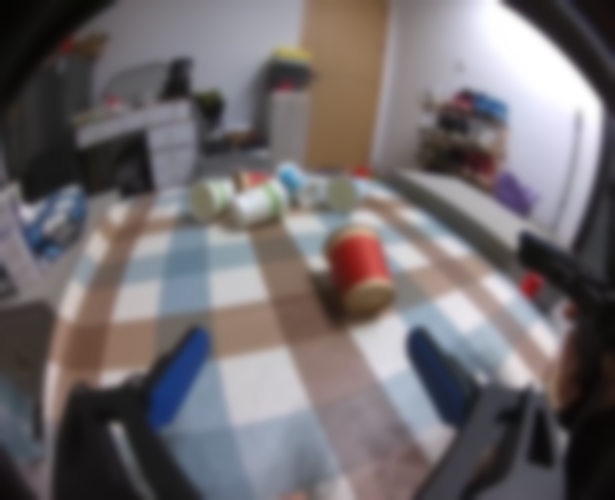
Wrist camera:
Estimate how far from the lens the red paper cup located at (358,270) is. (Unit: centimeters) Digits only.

22.2

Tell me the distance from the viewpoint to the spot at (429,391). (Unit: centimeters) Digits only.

7.9

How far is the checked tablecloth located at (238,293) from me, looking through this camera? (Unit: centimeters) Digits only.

25.1

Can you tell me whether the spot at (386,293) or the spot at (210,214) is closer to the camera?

spot at (386,293)

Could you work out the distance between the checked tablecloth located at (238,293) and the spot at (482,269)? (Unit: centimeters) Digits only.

39.7

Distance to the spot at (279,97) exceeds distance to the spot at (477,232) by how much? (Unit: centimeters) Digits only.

92.4

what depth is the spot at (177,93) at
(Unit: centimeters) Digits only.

110.2

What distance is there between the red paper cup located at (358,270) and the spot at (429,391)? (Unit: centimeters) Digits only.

15.0

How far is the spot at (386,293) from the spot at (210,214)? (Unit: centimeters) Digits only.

29.4

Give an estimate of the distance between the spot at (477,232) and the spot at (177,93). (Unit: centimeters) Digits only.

177.6

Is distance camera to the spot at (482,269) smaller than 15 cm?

No.

